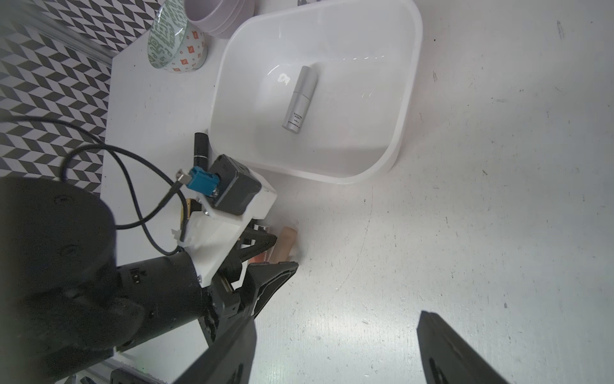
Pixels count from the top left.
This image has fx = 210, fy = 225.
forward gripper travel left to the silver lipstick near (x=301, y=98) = 24 cm
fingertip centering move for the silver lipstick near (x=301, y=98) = left by 3 cm and up by 7 cm
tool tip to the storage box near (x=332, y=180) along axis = 12 cm
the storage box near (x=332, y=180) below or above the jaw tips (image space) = above
